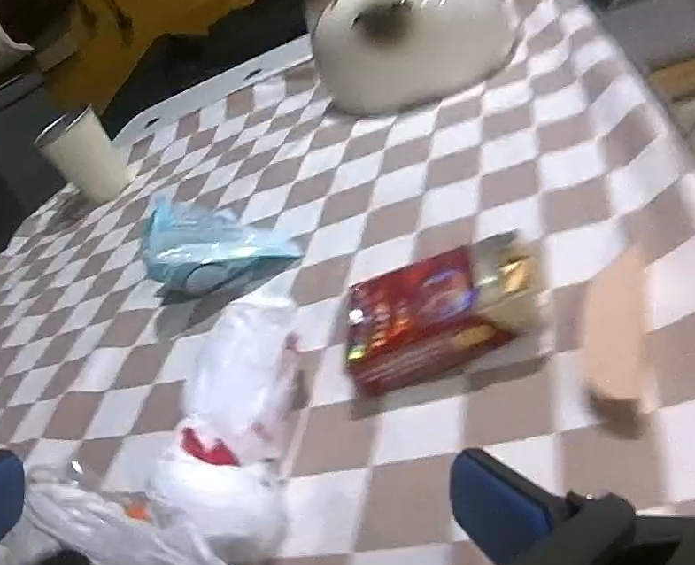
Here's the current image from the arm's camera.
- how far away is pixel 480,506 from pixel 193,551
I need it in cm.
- 12.4 cm
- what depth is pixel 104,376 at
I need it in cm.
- 40.6 cm
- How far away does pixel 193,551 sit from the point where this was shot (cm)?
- 20.2 cm
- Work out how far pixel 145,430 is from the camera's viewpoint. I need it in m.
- 0.342 m
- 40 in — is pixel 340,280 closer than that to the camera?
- yes
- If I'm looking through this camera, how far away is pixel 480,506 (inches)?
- 4.6 in
